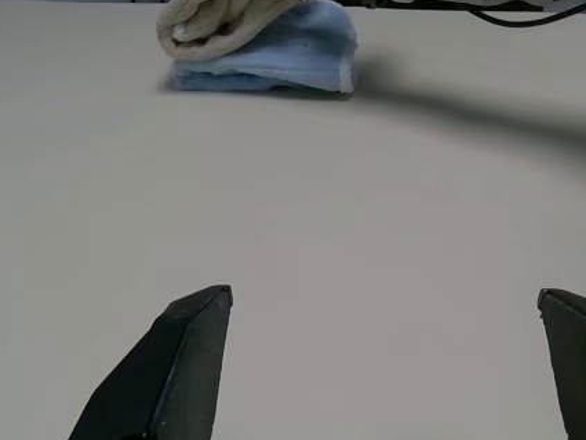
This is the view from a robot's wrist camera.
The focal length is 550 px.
(1) Which lies at a shorter distance from the camera: the spot at pixel (x=457, y=203) or the spot at pixel (x=410, y=352)?
Solution: spot at pixel (x=410, y=352)
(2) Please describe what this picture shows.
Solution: The picture shows a rolled beige towel and a folded blue towel at the far side of a mostly empty area, with part of a black cable visible at the upper right.
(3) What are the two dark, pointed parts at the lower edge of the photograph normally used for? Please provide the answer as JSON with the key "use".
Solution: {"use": "grasping and holding objects"}
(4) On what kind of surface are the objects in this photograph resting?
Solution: The objects are resting on a plain, smooth, pale surface.
(5) Depth to the blue cloth near (x=270, y=53), please. I need it in meters.
Solution: 0.520
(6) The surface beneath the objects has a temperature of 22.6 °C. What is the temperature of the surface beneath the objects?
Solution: The temperature of the surface is 22.6 °C.
(7) please estimate depth for the spot at pixel (x=110, y=389)
I need it in meters.
Solution: 0.083
(8) Checking: how far is the spot at pixel (x=557, y=326) from my camera right now, in meters?
Solution: 0.103
